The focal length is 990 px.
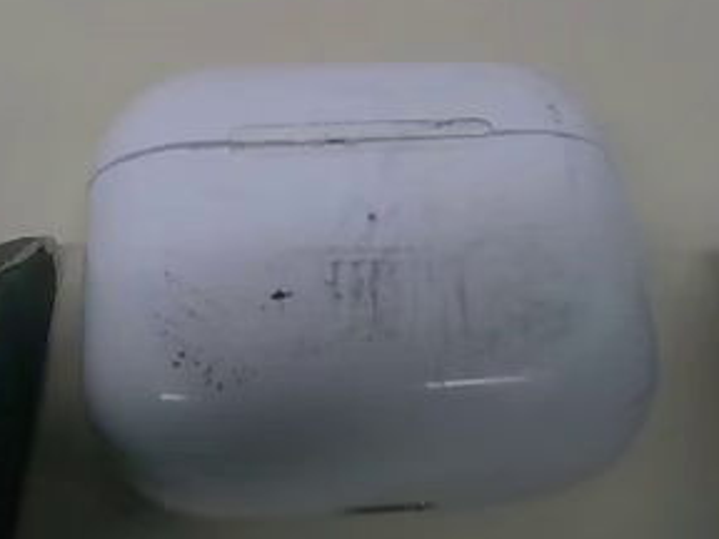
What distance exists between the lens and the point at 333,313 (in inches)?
3.19

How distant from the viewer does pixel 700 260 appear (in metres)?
0.11

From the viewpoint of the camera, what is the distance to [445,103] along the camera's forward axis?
94 mm

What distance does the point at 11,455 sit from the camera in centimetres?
8.4

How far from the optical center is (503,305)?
8.3 cm

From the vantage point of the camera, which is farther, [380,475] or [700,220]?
[700,220]

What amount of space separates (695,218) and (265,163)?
4.9 centimetres

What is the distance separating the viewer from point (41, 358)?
95mm

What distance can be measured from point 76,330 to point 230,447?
2.8 centimetres

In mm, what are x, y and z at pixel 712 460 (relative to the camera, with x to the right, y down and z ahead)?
(34, 18, 99)

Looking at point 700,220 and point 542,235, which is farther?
point 700,220

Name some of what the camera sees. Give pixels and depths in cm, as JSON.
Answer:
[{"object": "white earbud case", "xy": [363, 283], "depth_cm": 8.2}]

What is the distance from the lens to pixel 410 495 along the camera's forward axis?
0.09m

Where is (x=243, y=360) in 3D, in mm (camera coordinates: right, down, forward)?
(-9, 7, 80)

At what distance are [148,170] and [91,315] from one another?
0.01 metres

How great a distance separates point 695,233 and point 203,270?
2.17 inches

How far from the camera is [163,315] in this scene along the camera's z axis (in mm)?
81
